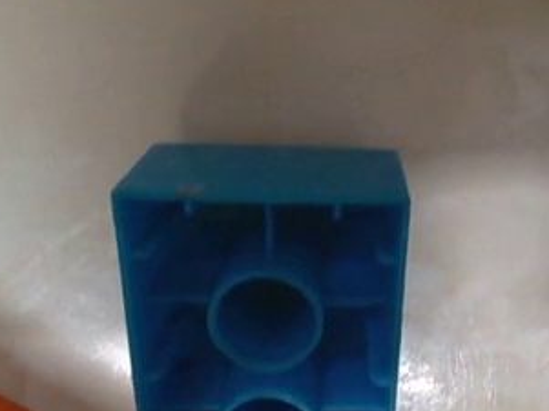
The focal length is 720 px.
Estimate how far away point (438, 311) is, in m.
0.11
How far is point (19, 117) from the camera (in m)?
0.10
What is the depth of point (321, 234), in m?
0.09
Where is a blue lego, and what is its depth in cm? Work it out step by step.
Position in the image: (263, 254)
Opposite edges: (134, 378), (395, 385)
Size in pixels = √((395 - 134)² + (385 - 378)²) = 261 px
True size ≈ 3.1 cm
Depth = focal length · true size / size in pixels = 720 · 3.1 / 261 = 8.6 cm
